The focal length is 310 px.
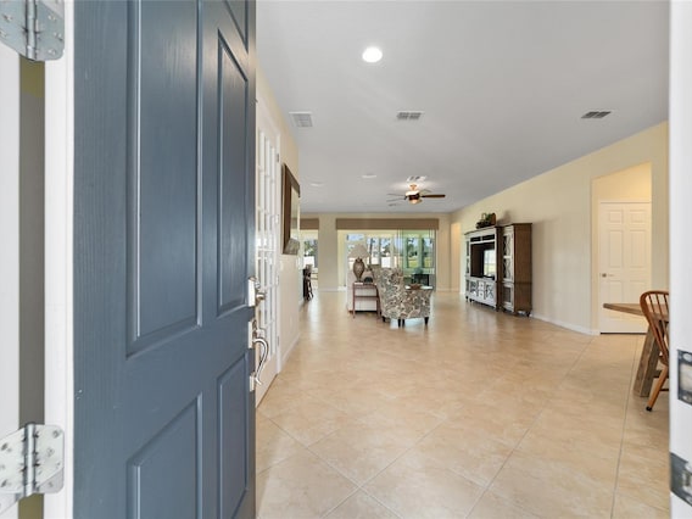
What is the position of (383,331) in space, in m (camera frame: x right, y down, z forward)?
(0.60, 1.18, 5.11)

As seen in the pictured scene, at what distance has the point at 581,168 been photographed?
493 cm

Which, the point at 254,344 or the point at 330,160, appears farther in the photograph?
the point at 330,160

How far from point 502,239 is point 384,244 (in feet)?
15.3

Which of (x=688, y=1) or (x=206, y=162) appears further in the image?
(x=206, y=162)

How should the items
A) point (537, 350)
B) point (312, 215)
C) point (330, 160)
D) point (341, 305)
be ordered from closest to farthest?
point (537, 350) < point (330, 160) < point (341, 305) < point (312, 215)

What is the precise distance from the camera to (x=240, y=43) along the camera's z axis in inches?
45.0

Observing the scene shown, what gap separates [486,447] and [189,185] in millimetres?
2226

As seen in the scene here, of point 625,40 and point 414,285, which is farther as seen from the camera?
point 414,285

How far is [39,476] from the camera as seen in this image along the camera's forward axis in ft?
1.37

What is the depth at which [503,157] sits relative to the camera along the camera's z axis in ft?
16.0

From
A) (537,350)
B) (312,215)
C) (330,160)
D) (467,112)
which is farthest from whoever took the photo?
(312,215)

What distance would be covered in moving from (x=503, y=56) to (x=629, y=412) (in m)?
2.95

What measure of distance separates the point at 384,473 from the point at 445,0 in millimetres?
2792

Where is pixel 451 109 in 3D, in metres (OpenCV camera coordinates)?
(1.11, -1.58, 3.29)

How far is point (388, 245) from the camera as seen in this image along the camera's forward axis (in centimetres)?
1096

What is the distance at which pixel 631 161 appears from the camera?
4110 mm

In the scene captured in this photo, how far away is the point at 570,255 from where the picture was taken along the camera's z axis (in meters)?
5.24

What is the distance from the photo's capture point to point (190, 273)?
0.83m

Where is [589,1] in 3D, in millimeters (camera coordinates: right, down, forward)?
(1498, -1588, 1929)

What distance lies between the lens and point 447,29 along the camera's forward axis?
7.06 ft

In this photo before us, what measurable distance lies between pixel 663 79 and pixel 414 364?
11.6 feet

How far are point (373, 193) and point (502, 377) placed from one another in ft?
16.9
